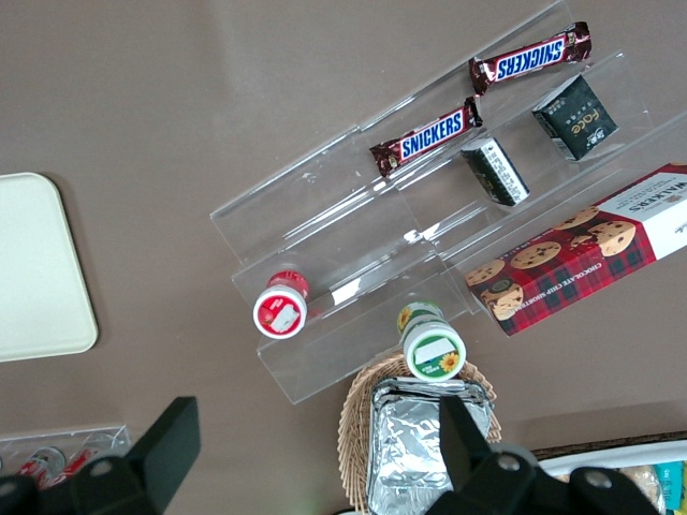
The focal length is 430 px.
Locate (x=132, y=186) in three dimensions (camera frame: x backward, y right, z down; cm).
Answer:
(-54.9, -27.9, -8.8)

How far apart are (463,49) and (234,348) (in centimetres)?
49.7

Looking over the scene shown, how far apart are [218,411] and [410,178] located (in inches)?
17.22

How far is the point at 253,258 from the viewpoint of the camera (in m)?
0.569

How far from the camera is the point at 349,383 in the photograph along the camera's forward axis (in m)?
0.626

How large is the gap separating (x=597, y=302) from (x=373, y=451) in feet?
1.211

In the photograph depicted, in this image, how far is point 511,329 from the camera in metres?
0.390

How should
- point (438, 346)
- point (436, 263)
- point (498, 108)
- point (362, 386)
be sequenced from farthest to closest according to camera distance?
point (362, 386)
point (498, 108)
point (436, 263)
point (438, 346)

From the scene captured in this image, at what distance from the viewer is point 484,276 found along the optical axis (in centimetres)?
47.1

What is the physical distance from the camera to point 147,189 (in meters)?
0.551

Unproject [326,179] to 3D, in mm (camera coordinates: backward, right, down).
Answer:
(-552, -30, -97)

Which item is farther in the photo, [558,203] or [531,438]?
[531,438]

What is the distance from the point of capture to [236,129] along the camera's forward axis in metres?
0.537

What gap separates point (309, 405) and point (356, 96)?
440mm

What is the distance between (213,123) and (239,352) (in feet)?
1.030

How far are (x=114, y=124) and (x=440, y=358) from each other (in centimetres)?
47.8

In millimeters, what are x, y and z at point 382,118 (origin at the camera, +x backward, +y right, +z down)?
(-536, 41, -171)

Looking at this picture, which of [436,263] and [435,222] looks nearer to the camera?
[436,263]

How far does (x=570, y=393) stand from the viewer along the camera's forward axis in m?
0.634

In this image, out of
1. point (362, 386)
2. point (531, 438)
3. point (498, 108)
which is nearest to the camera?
point (498, 108)

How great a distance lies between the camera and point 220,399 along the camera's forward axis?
62.8 cm

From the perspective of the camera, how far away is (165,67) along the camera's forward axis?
1.704 feet

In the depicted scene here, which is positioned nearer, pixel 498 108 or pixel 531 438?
pixel 498 108
